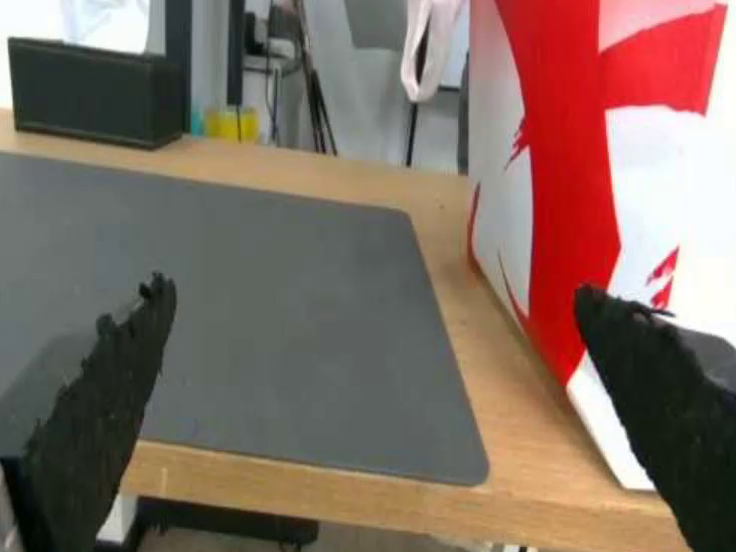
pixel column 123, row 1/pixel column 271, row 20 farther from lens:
pixel column 271, row 20
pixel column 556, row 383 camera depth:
0.326 m
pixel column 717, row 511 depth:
0.086 m
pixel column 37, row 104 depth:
0.657 m
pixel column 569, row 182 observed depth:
0.262 m
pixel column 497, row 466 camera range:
0.253 m
